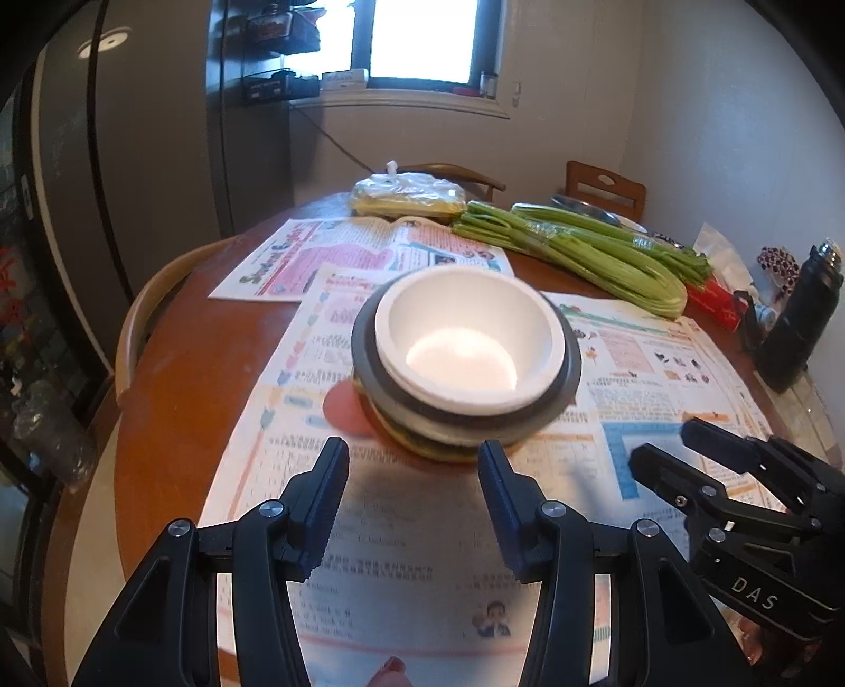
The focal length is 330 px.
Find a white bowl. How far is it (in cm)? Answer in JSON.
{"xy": [468, 340], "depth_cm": 23.1}
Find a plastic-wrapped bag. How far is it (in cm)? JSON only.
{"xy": [388, 194], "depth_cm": 49.9}
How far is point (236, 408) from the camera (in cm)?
22.5
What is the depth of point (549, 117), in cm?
103.9
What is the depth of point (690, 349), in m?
0.342
